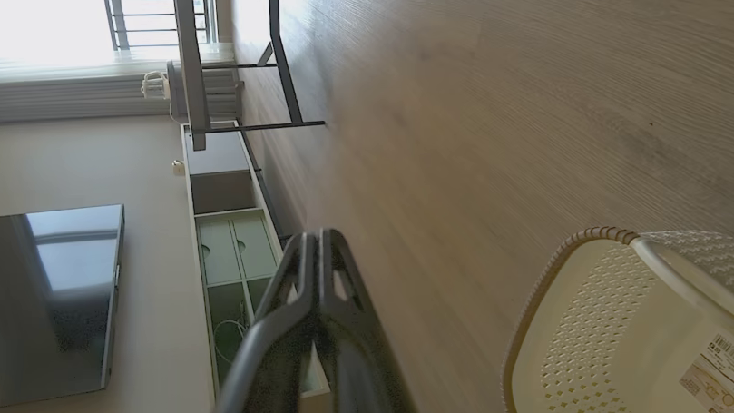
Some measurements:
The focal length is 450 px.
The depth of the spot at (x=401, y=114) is 99.8 cm.
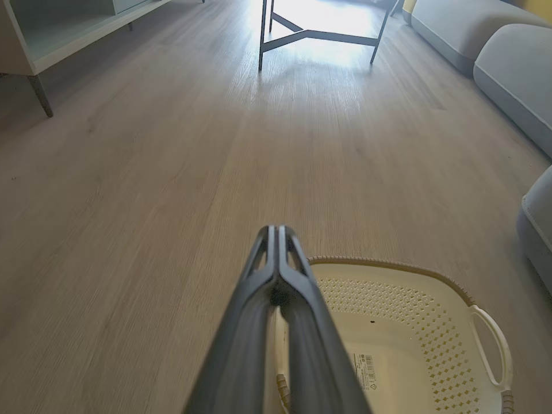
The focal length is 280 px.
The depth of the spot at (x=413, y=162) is 92.0 cm.
